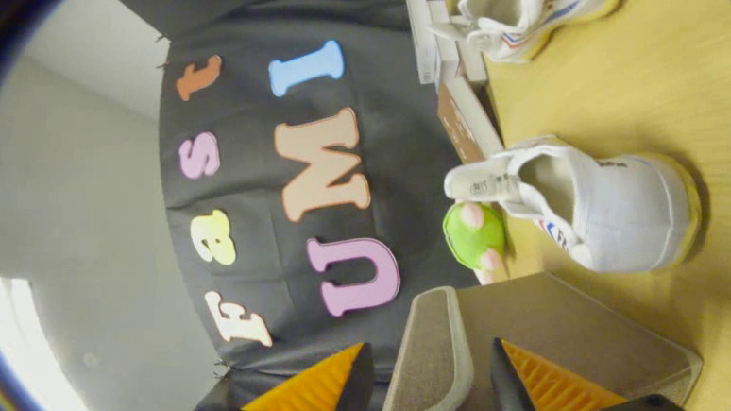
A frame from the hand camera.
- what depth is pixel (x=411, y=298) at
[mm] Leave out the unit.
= 1050
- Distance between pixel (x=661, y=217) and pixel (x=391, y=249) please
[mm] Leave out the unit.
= 971
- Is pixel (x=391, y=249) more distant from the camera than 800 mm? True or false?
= True
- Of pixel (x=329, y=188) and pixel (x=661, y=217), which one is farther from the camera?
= pixel (x=329, y=188)
